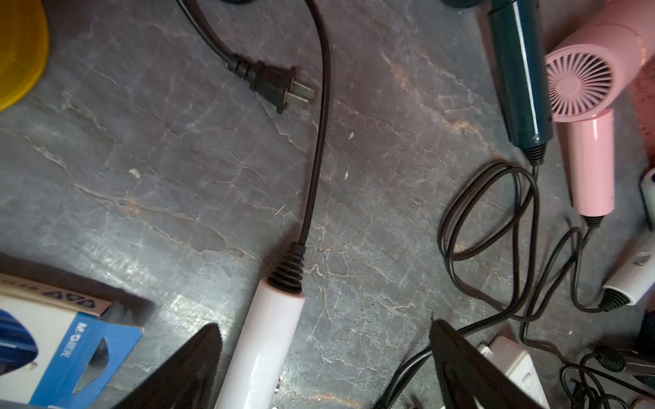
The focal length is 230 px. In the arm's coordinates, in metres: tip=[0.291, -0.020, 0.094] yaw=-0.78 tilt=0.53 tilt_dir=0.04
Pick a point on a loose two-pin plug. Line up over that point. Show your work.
Loose two-pin plug: at (280, 85)
Spot straight below the gripper: (291, 277)
Offset right in the picture ≈ -0.003 m
Offset up in the picture ≈ 0.115 m
Picture right, in the arm's axes = (cos(yaw), sin(yaw)) = (cos(-0.78), sin(-0.78)) = (0.711, -0.703)
Picture up, in the arm's axes = (-sin(yaw), cos(yaw)) = (0.703, 0.711)
Move = offset right × picture right + offset up × picture up = -0.003 × (0.711, -0.703) + 0.115 × (0.703, 0.711) = (0.079, 0.084) m
New position = tip + move = (0.291, -0.020) + (0.079, 0.084) = (0.370, 0.064) m
Length of the move = √(0.079² + 0.084²) = 0.115 m
Lined up already (within 0.02 m)? 0.115 ≥ 0.02, so no
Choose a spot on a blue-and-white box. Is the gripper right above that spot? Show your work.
Blue-and-white box: at (53, 346)
Spot straight below the gripper: (291, 277)
Offset right in the picture ≈ -0.120 m
Offset up in the picture ≈ -0.018 m
Picture right, in the arm's axes = (cos(yaw), sin(yaw)) = (cos(-0.78), sin(-0.78)) = (0.711, -0.703)
Picture up, in the arm's axes = (-sin(yaw), cos(yaw)) = (0.703, 0.711)
Move = offset right × picture right + offset up × picture up = -0.120 × (0.711, -0.703) + (-0.018) × (0.703, 0.711) = (-0.098, 0.072) m
New position = tip + move = (0.291, -0.020) + (-0.098, 0.072) = (0.193, 0.052) m
Length of the move = √((-0.098)² + 0.072²) = 0.122 m
Lined up (within 0.02 m)? 0.122 ≥ 0.02, so no
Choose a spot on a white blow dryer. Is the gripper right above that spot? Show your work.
White blow dryer: at (269, 336)
Spot straight below the gripper: (291, 277)
Offset right in the picture ≈ -0.016 m
Offset up in the picture ≈ -0.027 m
Picture right, in the arm's axes = (cos(yaw), sin(yaw)) = (cos(-0.78), sin(-0.78)) = (0.711, -0.703)
Picture up, in the arm's axes = (-sin(yaw), cos(yaw)) = (0.703, 0.711)
Move = offset right × picture right + offset up × picture up = -0.016 × (0.711, -0.703) + (-0.027) × (0.703, 0.711) = (-0.030, -0.008) m
New position = tip + move = (0.291, -0.020) + (-0.030, -0.008) = (0.261, -0.028) m
Length of the move = √((-0.030)² + (-0.008)²) = 0.031 m
Lined up (within 0.02 m)? 0.031 ≥ 0.02, so no
